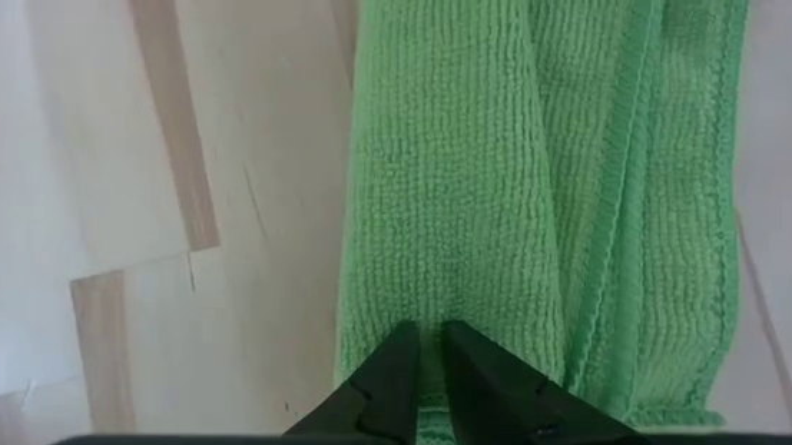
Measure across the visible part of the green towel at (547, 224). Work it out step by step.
Physical size ≈ 9.1 cm
Edge pixels: (347, 218), (735, 230)
Size in pixels = √((735 - 347)² + (230 - 218)²) = 388 px
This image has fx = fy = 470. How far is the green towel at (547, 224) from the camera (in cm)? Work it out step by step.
Distance from the camera = focal length × physical size / size in pixels = 470 × 9.1 / 388 = 11.0 cm
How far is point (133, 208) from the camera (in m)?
0.118
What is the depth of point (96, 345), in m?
0.116
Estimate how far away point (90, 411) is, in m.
0.115
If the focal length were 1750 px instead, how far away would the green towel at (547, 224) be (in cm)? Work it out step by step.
Distance from the camera = focal length × physical size / size in pixels = 1750 × 9.1 / 388 = 41.0 cm
